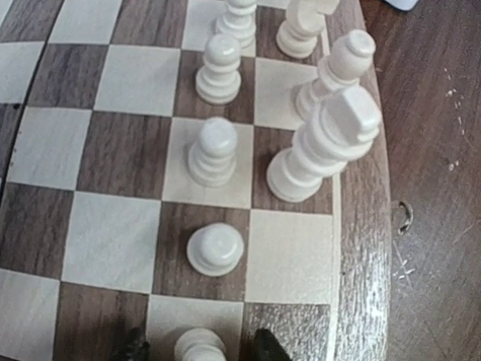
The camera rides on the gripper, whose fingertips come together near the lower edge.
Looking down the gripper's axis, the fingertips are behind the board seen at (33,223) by 2.6 cm.
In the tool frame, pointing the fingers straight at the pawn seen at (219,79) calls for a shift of 0.6 cm right and 6.7 cm up.
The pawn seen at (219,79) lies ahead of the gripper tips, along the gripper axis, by 5.3 cm.
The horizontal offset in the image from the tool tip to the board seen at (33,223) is 5.7 cm left.
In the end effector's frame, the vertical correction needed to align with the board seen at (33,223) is 2.6 cm up.
